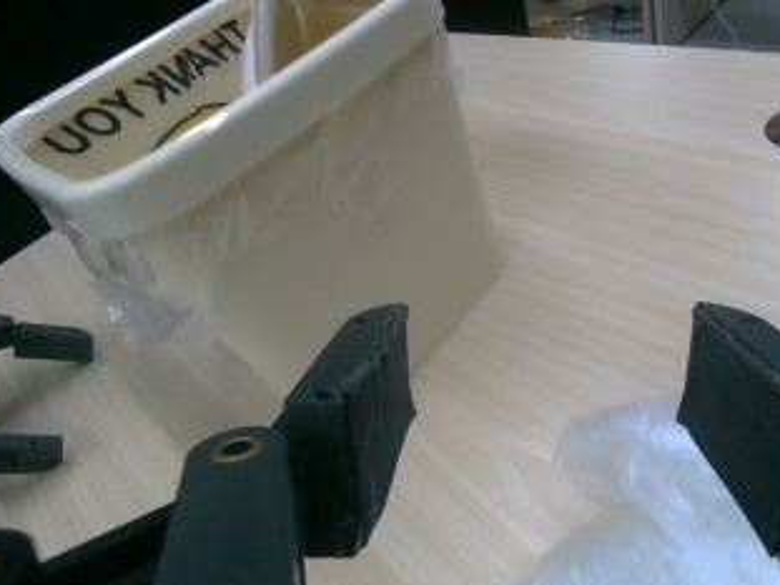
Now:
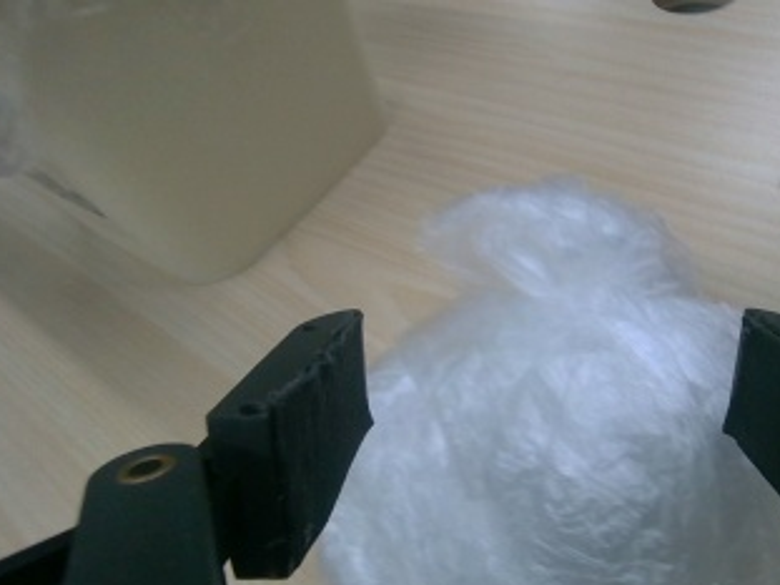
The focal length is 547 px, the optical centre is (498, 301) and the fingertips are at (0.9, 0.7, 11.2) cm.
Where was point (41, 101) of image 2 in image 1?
[221, 301]
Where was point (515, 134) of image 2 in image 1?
[631, 284]
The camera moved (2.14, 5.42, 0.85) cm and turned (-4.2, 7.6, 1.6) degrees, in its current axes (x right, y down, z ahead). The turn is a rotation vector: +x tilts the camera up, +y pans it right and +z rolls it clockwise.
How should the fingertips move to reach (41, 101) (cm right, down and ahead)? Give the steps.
Match in image 1: (221, 301)
Lens distortion: small
With the camera's turn undone = (221, 301) rotated by (4.2, -7.6, -1.6) degrees = (121, 269)
Disparity in y = 269 - 101 = 168 px
Pixels from centre = 269 - 301 = -32 px
Depth = (focal length × move down - pixels from centre × move ahead) / disparity = (547 × 5.42 - (-32) × 0.85) / 168 = (2964.74 - (-27.2)) / 168 = 2991.94 / 168 = 17.8 cm
Right of the camera ≈ -15.0 cm
Down from the camera ≈ -6.6 cm
From the fingertips = (right, down, depth) - fingertips = (-15.0, -6.6, 17.8) - (0.9, 0.7, 11.2) = (-15.9, -7.3, 6.6) cm
Is that point where the fingertips would close? no
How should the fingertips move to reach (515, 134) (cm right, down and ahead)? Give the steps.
Match in image 1: (631, 284)
Lens distortion: small
With the camera's turn undone = (631, 284) rotated by (4.2, -7.6, -1.6) degrees = (556, 242)
Disparity in y = 242 - 134 = 108 px
Pixels from centre = 242 - 301 = -59 px
Depth = (focal length × move down - pixels from centre × move ahead) / disparity = (547 × 5.42 - (-59) × 0.85) / 108 = (2964.74 - (-50.15)) / 108 = 3014.89 / 108 = 27.9 cm
Right of the camera = (x - centre x) × depth / focal length = (515 - 498) × 27.9 / 547 = 0.9 cm
Down from the camera = (y - centre y) × depth / focal length = (134 - 301) × 27.9 / 547 = -8.5 cm
From the fingertips = (right, down, depth) - fingertips = (0.9, -8.5, 27.9) - (0.9, 0.7, 11.2) = (0.0, -9.2, 16.7) cm
Is that point where the fingertips would close? no
